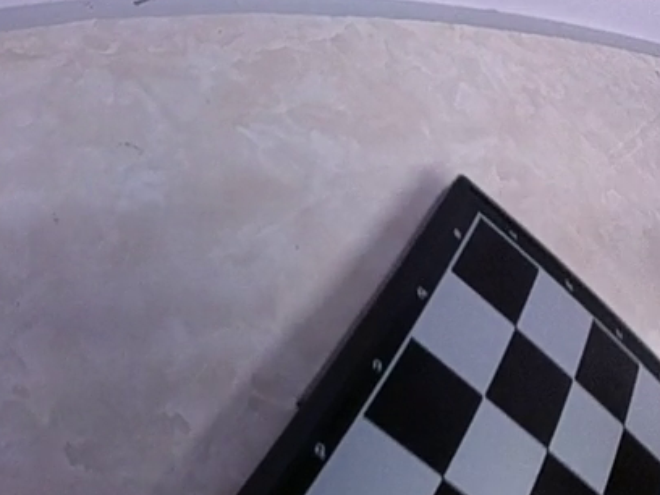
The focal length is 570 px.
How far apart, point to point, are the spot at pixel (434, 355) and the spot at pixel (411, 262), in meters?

approximately 0.035 meters

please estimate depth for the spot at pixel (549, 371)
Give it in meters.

approximately 0.205 meters

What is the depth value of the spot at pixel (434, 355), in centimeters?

approximately 18.9 centimeters

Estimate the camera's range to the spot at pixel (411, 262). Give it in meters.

approximately 0.206 meters

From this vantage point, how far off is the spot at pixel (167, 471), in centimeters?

approximately 14.6 centimeters

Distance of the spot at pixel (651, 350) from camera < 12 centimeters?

nope

